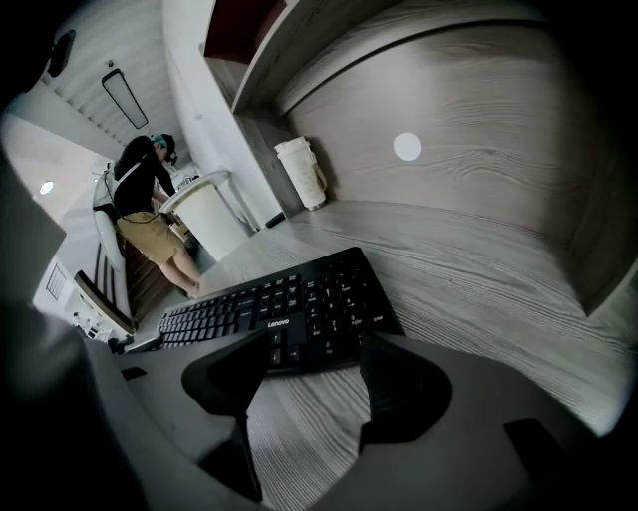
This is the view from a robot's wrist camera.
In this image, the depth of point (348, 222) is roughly 30.5 centimetres.
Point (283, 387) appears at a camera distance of 11.3 centimetres.
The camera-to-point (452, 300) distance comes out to 11.7 centimetres.
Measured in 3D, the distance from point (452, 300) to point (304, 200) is 39.3 centimetres.
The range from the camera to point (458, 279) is 12.8 centimetres.
